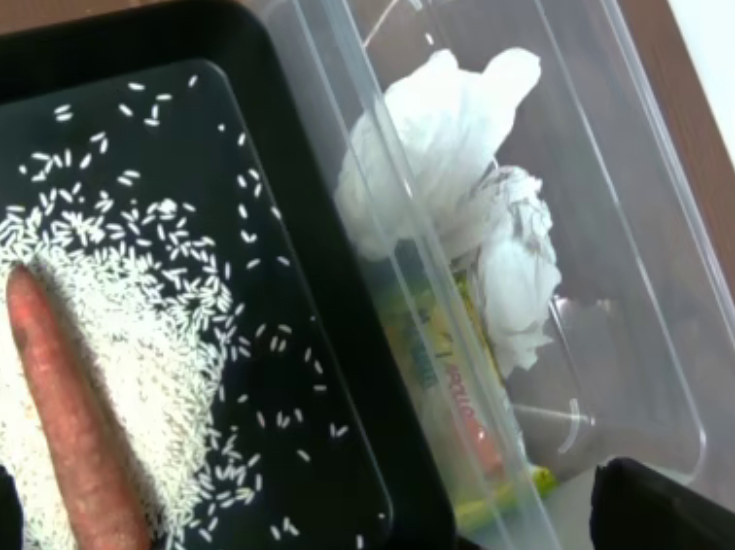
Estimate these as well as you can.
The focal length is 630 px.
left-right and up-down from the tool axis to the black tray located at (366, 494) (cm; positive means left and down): -3.2, 15.6
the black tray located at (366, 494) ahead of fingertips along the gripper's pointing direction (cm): 15.4
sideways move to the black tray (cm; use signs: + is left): -3.2
